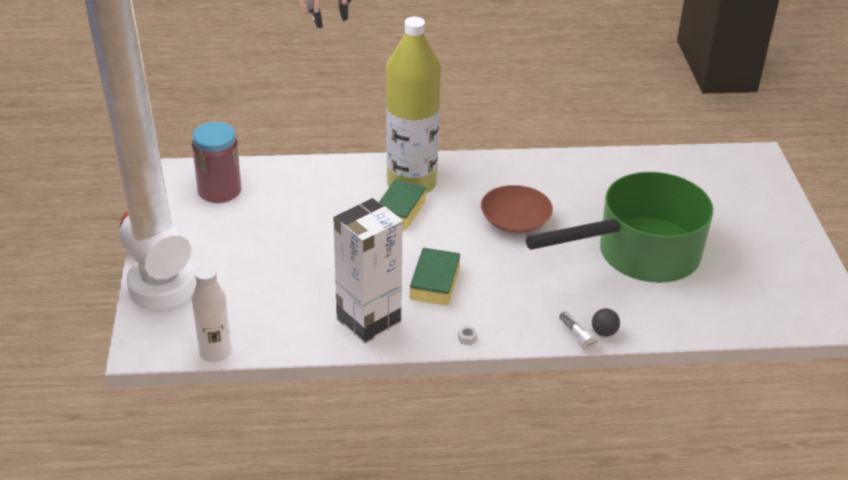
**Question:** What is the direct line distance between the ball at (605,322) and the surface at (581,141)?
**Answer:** Around 2.0 metres.

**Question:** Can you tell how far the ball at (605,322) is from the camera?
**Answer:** Around 1.7 metres.

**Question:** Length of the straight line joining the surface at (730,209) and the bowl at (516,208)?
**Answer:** Around 0.4 metres.

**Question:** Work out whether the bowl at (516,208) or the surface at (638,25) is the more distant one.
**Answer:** The surface at (638,25).

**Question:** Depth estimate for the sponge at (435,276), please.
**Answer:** Around 1.8 metres.

